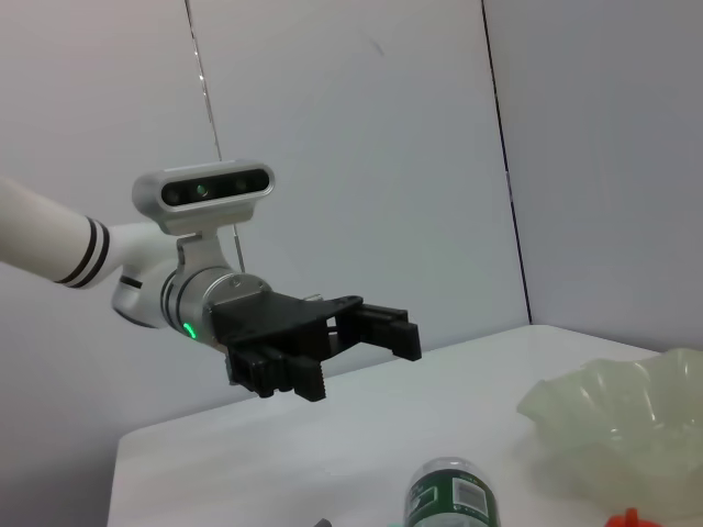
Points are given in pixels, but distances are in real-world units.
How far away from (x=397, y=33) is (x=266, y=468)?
0.578m

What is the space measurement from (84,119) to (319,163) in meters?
0.285

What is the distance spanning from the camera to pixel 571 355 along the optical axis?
31.72 inches

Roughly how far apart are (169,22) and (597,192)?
55.1 centimetres

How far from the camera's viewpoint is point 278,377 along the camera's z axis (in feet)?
1.203

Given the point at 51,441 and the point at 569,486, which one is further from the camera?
the point at 51,441

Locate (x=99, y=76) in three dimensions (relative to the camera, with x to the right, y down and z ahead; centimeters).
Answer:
(-30.4, -22.2, 78.7)

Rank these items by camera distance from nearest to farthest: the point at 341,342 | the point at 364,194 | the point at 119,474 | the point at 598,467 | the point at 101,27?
the point at 341,342, the point at 598,467, the point at 119,474, the point at 101,27, the point at 364,194

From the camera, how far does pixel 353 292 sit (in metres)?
0.904

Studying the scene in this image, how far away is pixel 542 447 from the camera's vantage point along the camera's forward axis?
56.3 centimetres

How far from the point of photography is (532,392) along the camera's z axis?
1.728 ft

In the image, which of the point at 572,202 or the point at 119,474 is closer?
the point at 119,474

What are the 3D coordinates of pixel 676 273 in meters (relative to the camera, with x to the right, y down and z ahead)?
(0.342, 0.009, 0.724)

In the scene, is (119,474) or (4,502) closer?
(119,474)

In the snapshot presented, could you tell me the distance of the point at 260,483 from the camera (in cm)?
59.2

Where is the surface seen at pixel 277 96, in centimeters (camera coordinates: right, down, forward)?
(-10.4, -21.5, 84.7)

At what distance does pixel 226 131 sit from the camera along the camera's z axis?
835 mm

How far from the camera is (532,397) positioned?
20.62 inches

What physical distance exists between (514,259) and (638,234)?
0.233m

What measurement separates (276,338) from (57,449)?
0.553 metres

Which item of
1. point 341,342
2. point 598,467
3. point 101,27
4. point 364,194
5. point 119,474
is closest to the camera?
point 341,342

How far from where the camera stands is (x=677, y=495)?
39.2 centimetres

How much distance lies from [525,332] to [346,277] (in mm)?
270
